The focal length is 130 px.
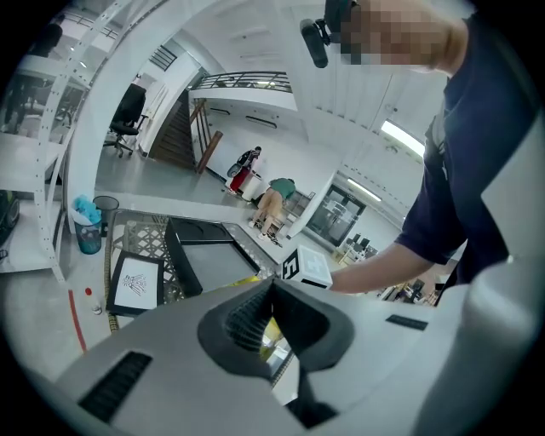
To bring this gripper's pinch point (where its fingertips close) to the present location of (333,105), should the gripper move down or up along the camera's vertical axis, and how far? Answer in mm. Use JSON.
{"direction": "up", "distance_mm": 1983}

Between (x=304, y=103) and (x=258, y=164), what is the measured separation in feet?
6.965

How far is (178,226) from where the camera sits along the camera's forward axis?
0.318 m

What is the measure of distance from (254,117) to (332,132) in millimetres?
2443

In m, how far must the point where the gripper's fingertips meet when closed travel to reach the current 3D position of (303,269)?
0.083

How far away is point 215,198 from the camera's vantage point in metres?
2.094

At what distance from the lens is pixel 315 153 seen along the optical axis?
3.107 meters

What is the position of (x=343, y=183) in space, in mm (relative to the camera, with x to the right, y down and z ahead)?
(2762, -1289, 4460)

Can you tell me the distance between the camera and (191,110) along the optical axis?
10.851 ft

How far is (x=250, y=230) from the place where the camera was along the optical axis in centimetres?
254.9

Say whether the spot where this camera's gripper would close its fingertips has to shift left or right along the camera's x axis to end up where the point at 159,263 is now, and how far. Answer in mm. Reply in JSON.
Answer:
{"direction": "left", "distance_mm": 277}

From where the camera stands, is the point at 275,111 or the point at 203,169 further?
the point at 203,169

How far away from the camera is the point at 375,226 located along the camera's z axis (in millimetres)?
4367

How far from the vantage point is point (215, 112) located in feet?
13.330

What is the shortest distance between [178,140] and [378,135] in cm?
430.8

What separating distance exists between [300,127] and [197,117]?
3.238 metres

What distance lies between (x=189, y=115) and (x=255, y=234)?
4408mm

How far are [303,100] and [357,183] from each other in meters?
2.621

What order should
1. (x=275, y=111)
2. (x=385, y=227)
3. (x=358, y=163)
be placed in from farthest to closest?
(x=385, y=227) > (x=358, y=163) > (x=275, y=111)

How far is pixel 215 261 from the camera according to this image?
1.046ft

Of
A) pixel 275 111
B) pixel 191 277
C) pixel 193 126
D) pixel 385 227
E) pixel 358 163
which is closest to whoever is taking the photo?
pixel 191 277

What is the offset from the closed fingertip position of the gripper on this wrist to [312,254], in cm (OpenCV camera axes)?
(6.5, 1.4, 11.1)

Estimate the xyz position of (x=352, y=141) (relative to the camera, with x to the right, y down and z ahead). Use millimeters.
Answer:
(1744, -1615, 2245)

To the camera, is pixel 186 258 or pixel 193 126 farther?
pixel 193 126

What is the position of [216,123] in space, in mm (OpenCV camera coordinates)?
(-2109, -3607, 4102)

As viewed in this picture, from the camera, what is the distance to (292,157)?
129.93 inches
